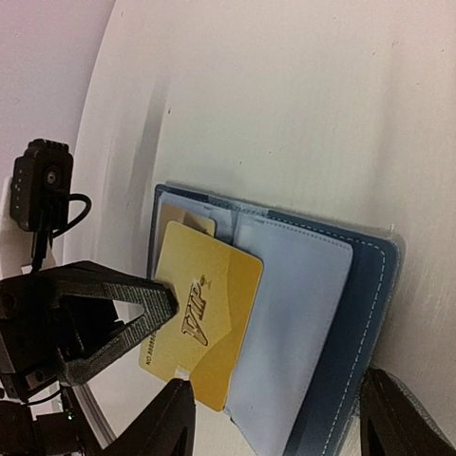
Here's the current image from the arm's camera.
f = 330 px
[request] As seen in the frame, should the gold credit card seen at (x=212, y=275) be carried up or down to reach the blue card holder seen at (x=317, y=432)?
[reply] Down
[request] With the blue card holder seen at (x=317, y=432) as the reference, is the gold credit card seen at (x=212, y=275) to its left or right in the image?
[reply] Left
